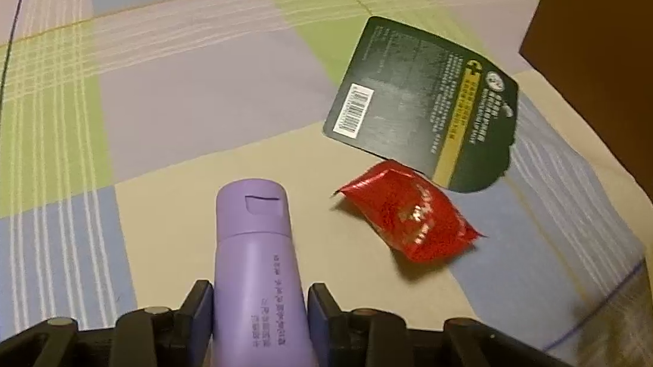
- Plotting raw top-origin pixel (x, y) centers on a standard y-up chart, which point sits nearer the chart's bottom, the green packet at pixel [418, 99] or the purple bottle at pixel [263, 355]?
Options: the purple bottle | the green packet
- the green packet
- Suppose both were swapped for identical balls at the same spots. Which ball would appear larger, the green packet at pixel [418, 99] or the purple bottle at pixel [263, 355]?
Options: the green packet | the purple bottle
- the purple bottle
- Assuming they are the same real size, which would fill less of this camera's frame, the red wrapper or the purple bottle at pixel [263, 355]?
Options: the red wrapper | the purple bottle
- the red wrapper
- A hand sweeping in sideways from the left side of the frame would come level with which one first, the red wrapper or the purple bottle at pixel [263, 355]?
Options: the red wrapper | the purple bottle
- the purple bottle
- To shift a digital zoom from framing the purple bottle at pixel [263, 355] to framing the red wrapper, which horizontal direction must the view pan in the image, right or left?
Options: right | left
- right
